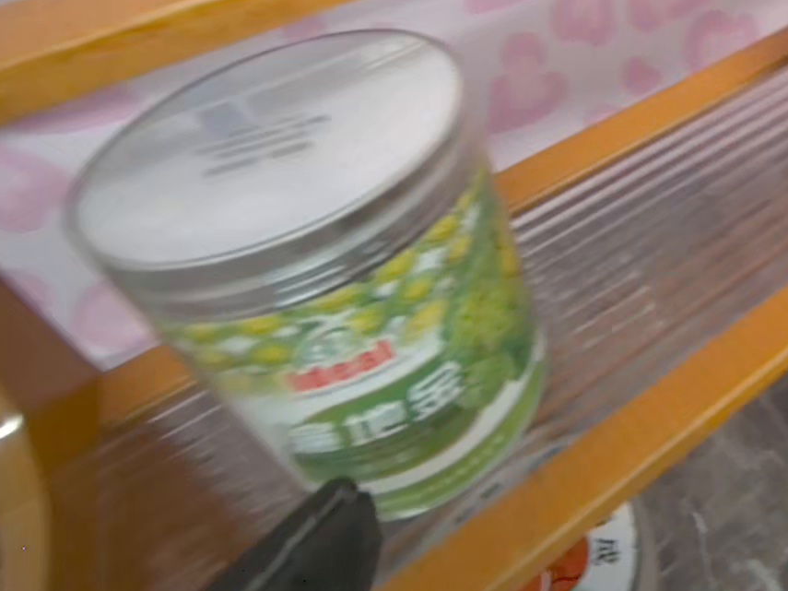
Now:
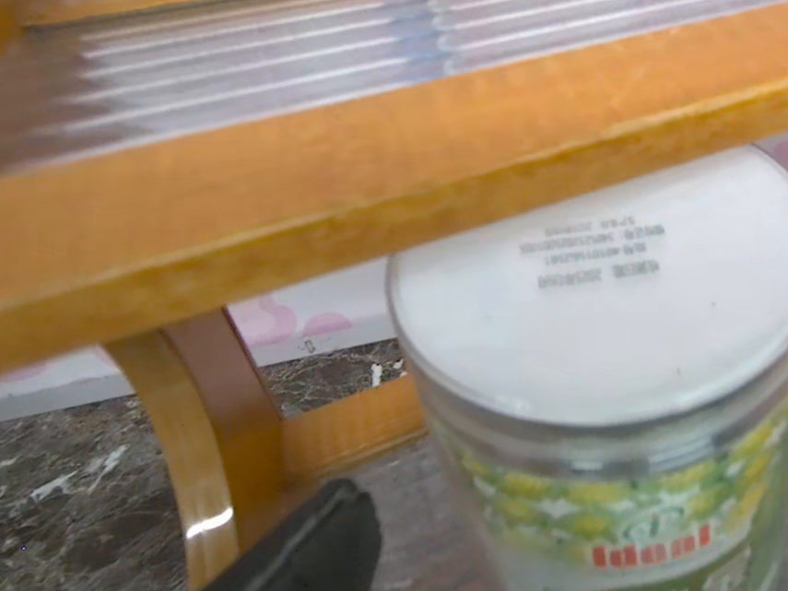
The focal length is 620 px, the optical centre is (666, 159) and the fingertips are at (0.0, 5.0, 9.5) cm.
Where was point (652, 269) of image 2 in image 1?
[306, 147]
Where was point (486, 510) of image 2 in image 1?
[196, 366]
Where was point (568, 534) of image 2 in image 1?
[260, 367]
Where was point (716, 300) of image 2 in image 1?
[352, 155]
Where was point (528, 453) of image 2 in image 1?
[181, 300]
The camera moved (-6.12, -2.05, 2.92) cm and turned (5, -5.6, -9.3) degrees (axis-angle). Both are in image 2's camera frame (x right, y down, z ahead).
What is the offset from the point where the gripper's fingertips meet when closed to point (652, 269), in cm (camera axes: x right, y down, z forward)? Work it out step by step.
Same point in image 1: (306, 147)
Lens distortion: small
Corrected for the turn = (306, 147) rotated by (-5, 5.6, 9.3) degrees = (385, 150)
Shift in x = 385 - 652 = -267 px
Pixels from centre = 385 - 666 = -281 px
Depth = (focal length × move right - pixels from centre × move ahead) / shift = (620 × (-6.12) - (-281) × 2.92) / (-267) = (-3794.4 - (-820.52)) / (-267) = -2973.88 / (-267) = 11.1 cm
Right of the camera = (x - centre x) × depth / focal length = (652 - 666) × 11.1 / 620 = -0.3 cm
Down from the camera = (y - centre y) × depth / focal length = (269 - 159) × 11.1 / 620 = 2.0 cm
From the fingertips = (right, down, depth) - fingertips = (-0.3, 2.0, 11.1) - (0.0, 5.0, 9.5) = (-0.3, -3.0, 1.6) cm
Between the fingers? no
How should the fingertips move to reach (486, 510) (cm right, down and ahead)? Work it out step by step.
Same point in image 1: (196, 366)
Lens distortion: small
Corrected for the turn = (196, 366) rotated by (-5, 5.6, 9.3) degrees = (245, 339)
Shift in x = 245 - 486 = -241 px
Pixels from centre = 245 - 666 = -421 px
Depth = (focal length × move right - pixels from centre × move ahead) / shift = (620 × (-6.12) - (-421) × 2.92) / (-241) = (-3794.4 - (-1229.32)) / (-241) = -2565.08 / (-241) = 10.6 cm
Right of the camera ≈ -3.1 cm
Down from the camera ≈ 5.6 cm
From the fingertips = (right, down, depth) - fingertips = (-3.1, 5.6, 10.6) - (0.0, 5.0, 9.5) = (-3.1, 0.6, 1.1) cm
Between the fingers? maybe
